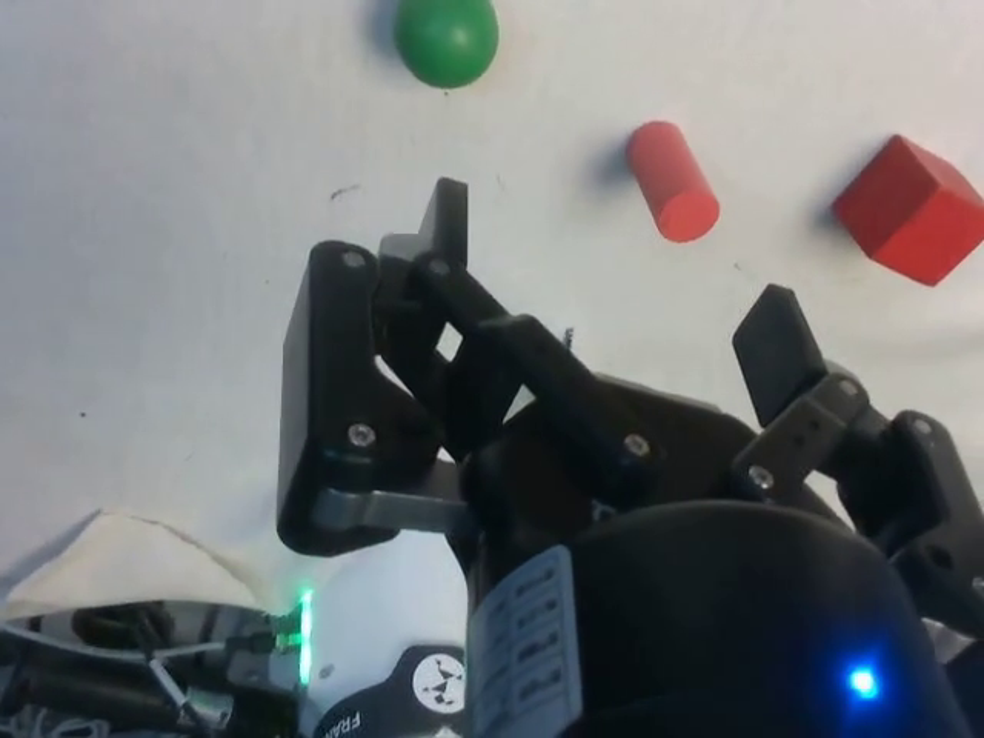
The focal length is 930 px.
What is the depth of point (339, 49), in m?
0.413
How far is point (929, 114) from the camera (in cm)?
47.8
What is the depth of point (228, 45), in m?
0.406
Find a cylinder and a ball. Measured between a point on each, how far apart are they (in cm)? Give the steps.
Cylinder: pixel (672, 182), depth ≈ 42.4 cm
Ball: pixel (448, 39), depth ≈ 37.1 cm
Gap in the image plane ≈ 10.9 cm
Depth gap = 42.4 − 37.1 = 5.3 cm
Distance = √(gap in the image plane² + depth gap²) = √(10.9² + 5.3²) = 12.1 cm
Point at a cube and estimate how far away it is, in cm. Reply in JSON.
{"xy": [909, 206], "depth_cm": 46.4}
